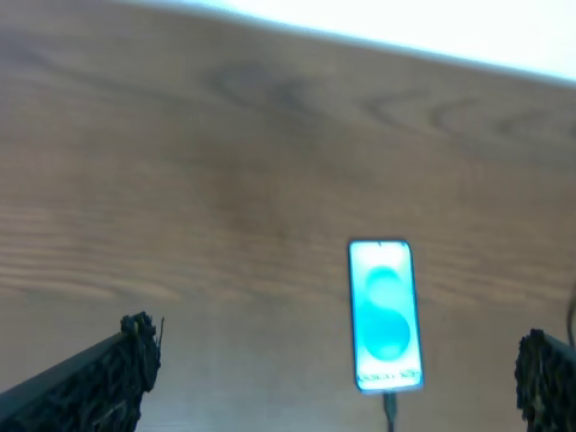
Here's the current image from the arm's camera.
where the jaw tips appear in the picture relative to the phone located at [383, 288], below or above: below
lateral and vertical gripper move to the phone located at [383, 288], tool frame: right: 5 centimeters; down: 19 centimeters
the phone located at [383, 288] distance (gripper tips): 34 centimeters
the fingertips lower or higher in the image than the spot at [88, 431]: higher
